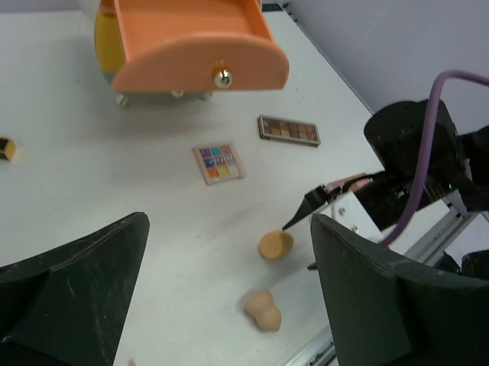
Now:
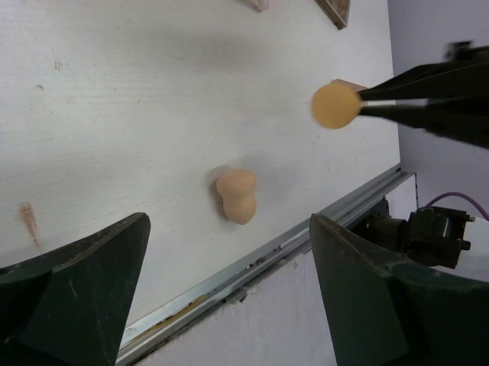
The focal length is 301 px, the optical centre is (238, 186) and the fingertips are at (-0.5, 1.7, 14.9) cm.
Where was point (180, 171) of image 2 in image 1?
[218, 308]
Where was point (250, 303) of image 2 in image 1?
out of view
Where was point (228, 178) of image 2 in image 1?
[251, 299]
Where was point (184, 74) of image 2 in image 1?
[202, 244]
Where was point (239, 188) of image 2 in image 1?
[261, 304]
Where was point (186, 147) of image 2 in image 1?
[217, 289]
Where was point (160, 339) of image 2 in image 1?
out of view
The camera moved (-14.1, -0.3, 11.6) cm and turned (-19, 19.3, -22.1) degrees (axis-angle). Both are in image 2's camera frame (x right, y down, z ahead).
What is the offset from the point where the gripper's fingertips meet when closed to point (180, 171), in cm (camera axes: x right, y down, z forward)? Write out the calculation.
Same point in image 1: (218, 308)
Lens distortion: small
Without the rotation = (218, 308) rotated by (19, -19.3, 22.1) degrees = (88, 173)
Parallax in x = 88 − 180 = -92 px
Pixels from centre = 88 − 238 = -150 px
Depth = (focal length × move right − pixels from centre × move ahead) ÷ parallax = (301 × (-14.1) − (-150) × 11.6) ÷ (-92) = (-4244.1 − (-1740)) ÷ (-92) = -2504.1 ÷ (-92) = 27.2 cm
Right of the camera = (x − centre x) × depth ÷ focal length = (180 − 238) × 27.2 ÷ 301 = -5.2 cm
Down from the camera = (y − centre y) × depth ÷ focal length = (171 − 186) × 27.2 ÷ 301 = -1.4 cm
Offset = (right, down, depth) − fingertips = (-5.2, -1.4, 27.2) − (-0.5, 1.7, 14.9) = (-4.7, -3.1, 12.3) cm
Between the fingers? no
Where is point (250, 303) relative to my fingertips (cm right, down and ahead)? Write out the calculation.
Same point in image 1: out of view, so can't triangulate
Depth by eye ≈ 33.6 cm
Right of the camera ≈ 1.4 cm
Down from the camera ≈ 13.3 cm
Offset = (right, down, depth) − fingertips = (1.4, 13.3, 33.6) − (-0.5, 1.7, 14.9) = (1.9, 11.6, 18.7) cm
Between the fingers? no
